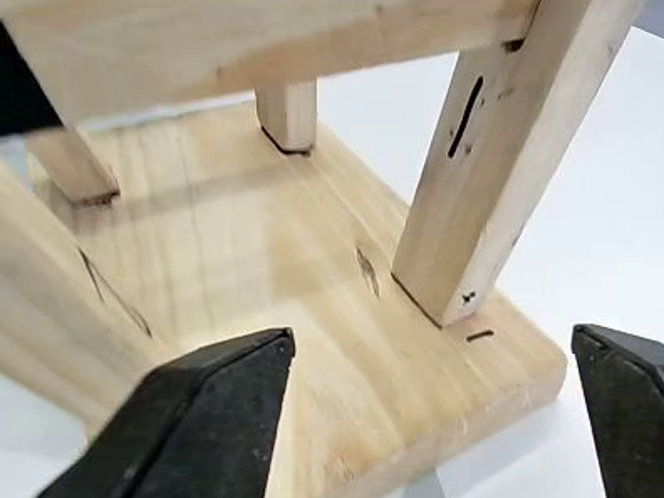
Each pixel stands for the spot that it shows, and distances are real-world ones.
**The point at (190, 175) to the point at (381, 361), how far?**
17.1 cm

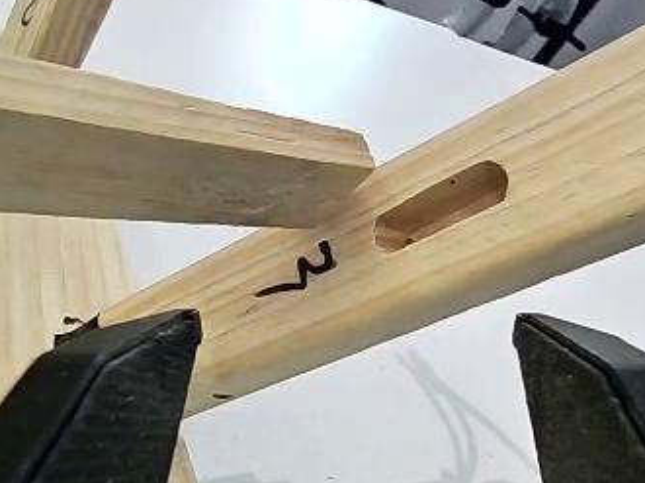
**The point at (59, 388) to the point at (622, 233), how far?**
8.2 cm

